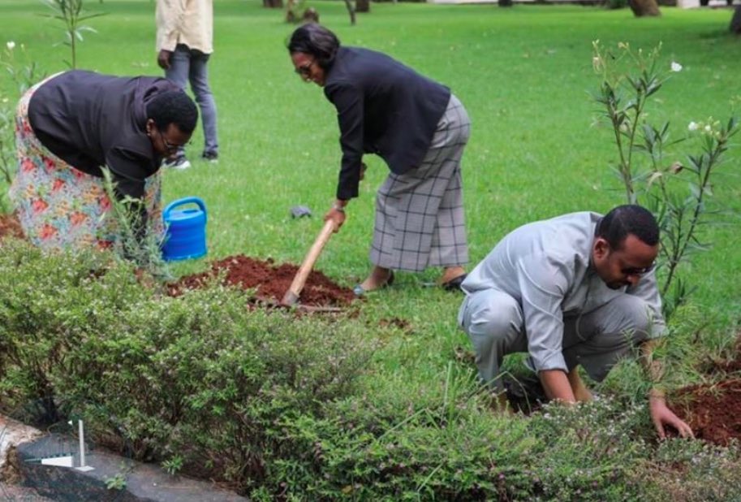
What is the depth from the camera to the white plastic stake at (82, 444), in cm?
414.1
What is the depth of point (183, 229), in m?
7.055
